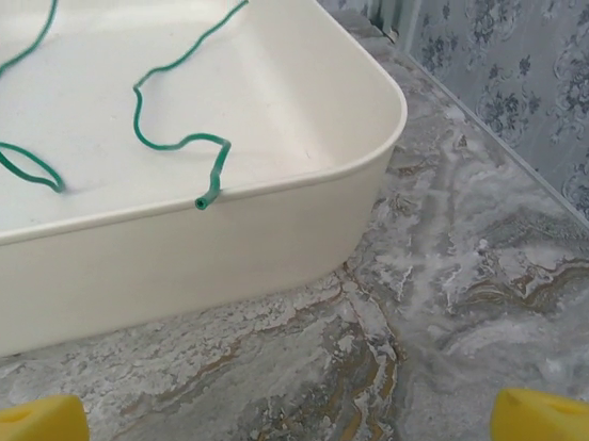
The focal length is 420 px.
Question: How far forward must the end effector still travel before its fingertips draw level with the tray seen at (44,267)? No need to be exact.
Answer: 4 centimeters.

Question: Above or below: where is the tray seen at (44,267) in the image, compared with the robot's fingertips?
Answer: Above.

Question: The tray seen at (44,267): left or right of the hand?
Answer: Left.

